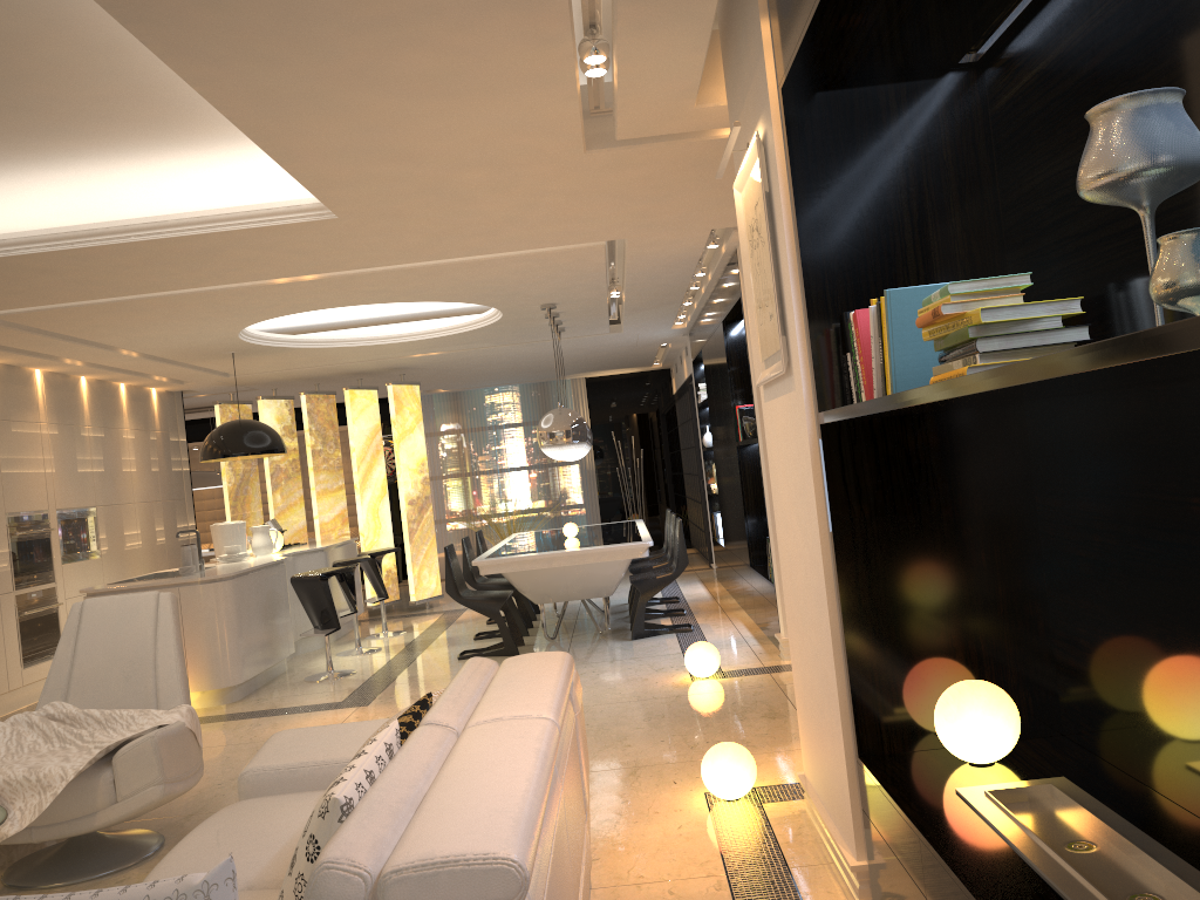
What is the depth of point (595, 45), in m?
3.41
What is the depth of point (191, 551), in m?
7.53
